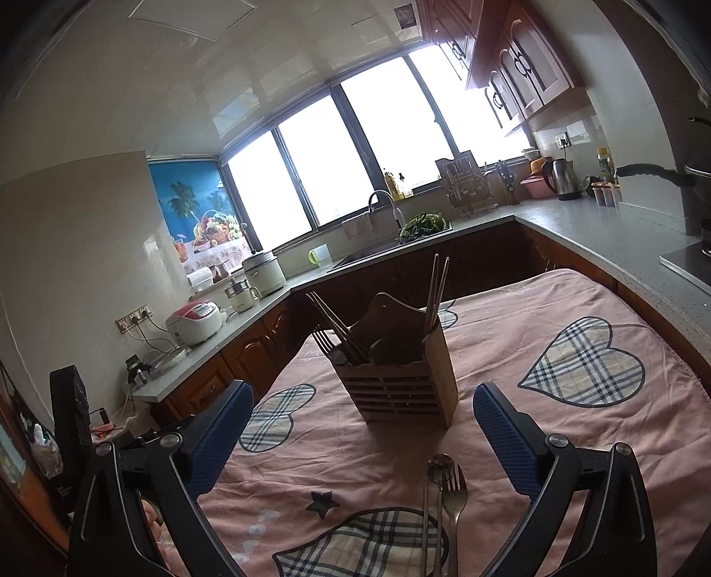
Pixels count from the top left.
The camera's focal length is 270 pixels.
Point [544, 191] and point [201, 219]: which is further from the camera?
[1] point [544, 191] [2] point [201, 219]
2
How much extra distance from the camera does point [384, 175] have compared with point [425, 395]?
[1] 38 centimetres [2] 169 centimetres [3] 80 centimetres
2
Which one's further back, point [474, 501] or point [260, 163]?
[1] point [474, 501] [2] point [260, 163]
2
What's the distance to point [509, 496] from the camera position?
[1] 32 centimetres [2] 20 centimetres
2
